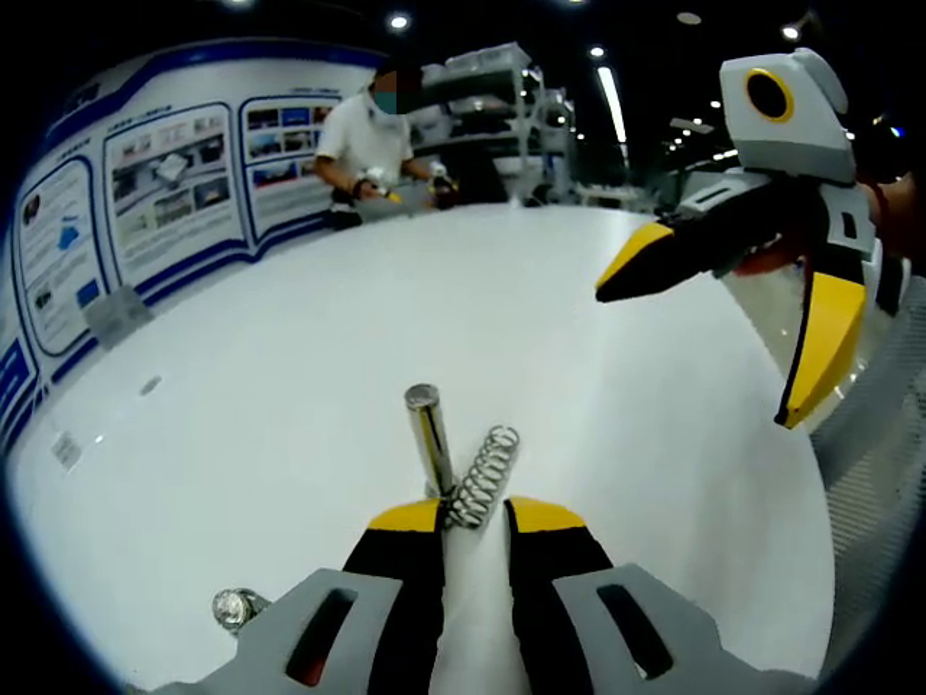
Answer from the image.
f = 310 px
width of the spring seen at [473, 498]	1.6 centimetres.
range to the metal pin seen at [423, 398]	10.0 centimetres.
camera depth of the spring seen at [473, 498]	12.0 centimetres.
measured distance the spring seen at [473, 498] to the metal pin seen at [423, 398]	5.3 centimetres.
